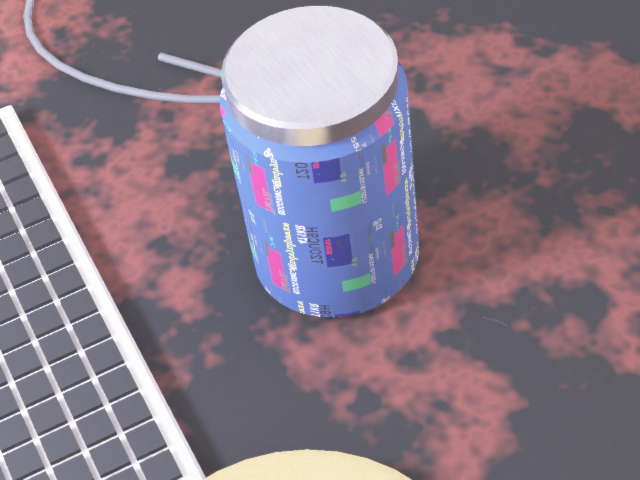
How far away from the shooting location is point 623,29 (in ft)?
2.763

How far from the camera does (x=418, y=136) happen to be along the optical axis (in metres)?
0.802

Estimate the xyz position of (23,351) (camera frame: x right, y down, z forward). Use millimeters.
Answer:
(-153, 57, 711)

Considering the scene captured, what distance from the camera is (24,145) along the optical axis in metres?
0.811

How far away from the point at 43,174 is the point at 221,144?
0.343 feet

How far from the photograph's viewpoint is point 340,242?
2.204 feet

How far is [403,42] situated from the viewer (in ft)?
2.804

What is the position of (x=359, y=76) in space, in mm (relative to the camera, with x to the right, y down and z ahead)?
(18, -75, 630)

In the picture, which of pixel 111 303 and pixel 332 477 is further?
pixel 111 303

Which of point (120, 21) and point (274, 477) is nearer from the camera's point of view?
point (274, 477)

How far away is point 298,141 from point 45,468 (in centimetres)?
20.3

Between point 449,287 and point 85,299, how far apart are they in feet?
0.631

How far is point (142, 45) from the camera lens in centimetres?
87.7

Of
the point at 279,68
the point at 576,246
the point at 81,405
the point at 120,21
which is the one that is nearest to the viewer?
the point at 279,68

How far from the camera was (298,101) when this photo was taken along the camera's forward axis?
624mm

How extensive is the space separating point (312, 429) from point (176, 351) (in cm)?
8.9

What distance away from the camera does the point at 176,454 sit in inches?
26.20
